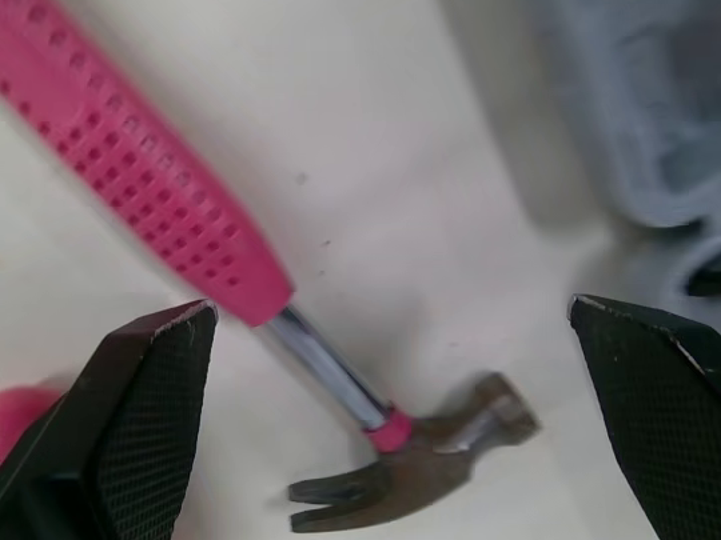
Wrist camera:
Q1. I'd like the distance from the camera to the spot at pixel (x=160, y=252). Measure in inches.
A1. 4.0 in

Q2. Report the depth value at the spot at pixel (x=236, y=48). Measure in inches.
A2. 3.9 in

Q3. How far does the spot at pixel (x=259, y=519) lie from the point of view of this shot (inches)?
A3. 5.6 in

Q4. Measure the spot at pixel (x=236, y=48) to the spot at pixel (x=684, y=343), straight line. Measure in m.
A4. 0.091 m

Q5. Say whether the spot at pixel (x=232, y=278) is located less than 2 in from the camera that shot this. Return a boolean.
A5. false

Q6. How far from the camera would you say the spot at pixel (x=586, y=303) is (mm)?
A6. 96 mm

